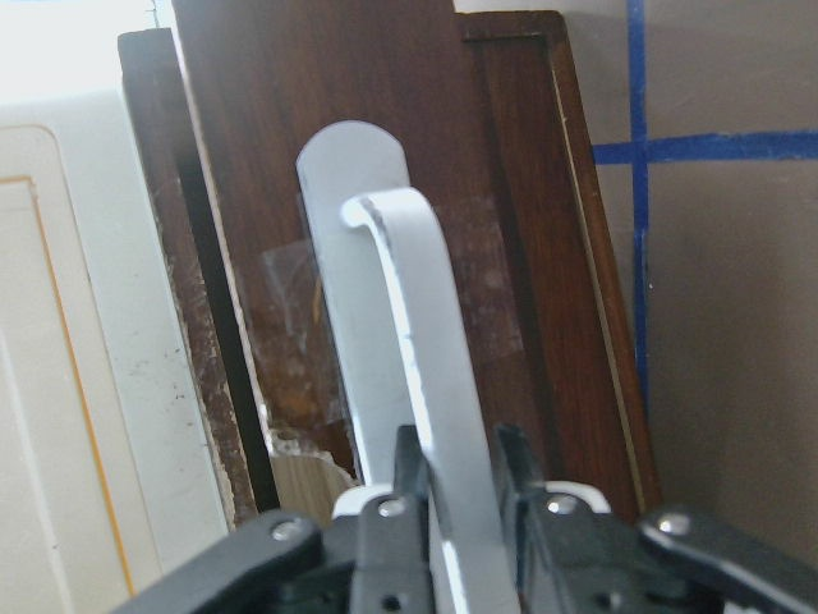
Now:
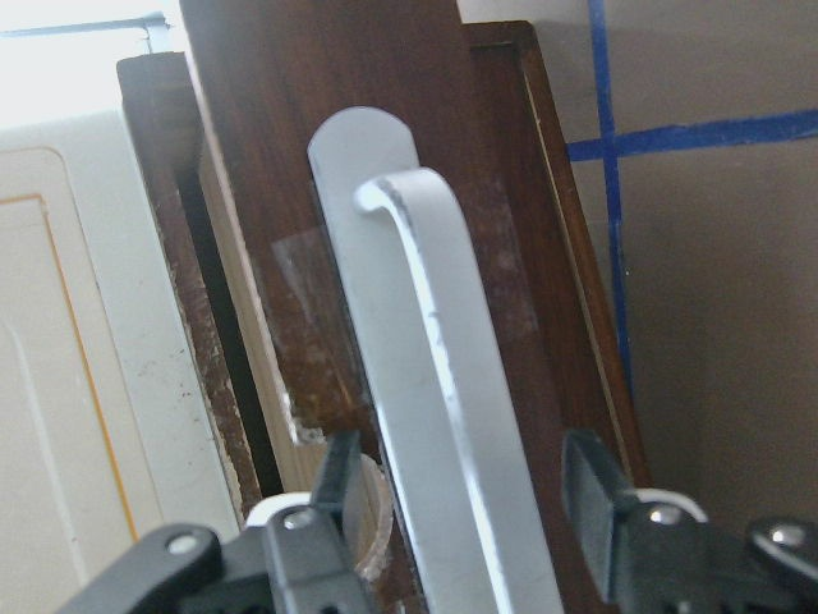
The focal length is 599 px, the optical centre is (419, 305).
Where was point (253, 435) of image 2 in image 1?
[249, 443]
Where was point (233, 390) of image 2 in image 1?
[230, 395]
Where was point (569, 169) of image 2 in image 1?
[594, 172]
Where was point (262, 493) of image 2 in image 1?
[258, 504]
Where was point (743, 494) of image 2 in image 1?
[761, 524]
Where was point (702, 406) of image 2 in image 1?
[722, 430]
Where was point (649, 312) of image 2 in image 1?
[672, 328]
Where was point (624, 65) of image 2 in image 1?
[662, 65]
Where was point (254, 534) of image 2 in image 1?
on the gripper
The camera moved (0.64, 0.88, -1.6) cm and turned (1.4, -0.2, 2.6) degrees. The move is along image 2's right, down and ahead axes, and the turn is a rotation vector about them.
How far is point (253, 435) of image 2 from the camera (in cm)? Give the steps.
Match in image 1: (249, 443)
Lens distortion: small
With the camera's turn undone = (249, 443) rotated by (-1.4, 0.2, -2.6) degrees = (257, 466)
Disparity in y = 466 - 435 = 31 px
Pixels from centre = 466 - 305 = 161 px
Depth = (focal length × move down - pixels from centre × move ahead) / disparity = (599 × 0.88 - 161 × (-1.6)) / 31 = (527.12 - (-257.6)) / 31 = 784.72 / 31 = 25.3 cm
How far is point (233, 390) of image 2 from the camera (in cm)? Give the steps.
Match in image 1: (230, 395)
Lens distortion: small
With the camera's turn undone = (230, 395) rotated by (-1.4, 0.2, -2.6) degrees = (236, 418)
Disparity in y = 418 - 390 = 28 px
Pixels from centre = 418 - 305 = 113 px
Depth = (focal length × move down - pixels from centre × move ahead) / disparity = (599 × 0.88 - 113 × (-1.6)) / 28 = (527.12 - (-180.8)) / 28 = 707.92 / 28 = 25.3 cm
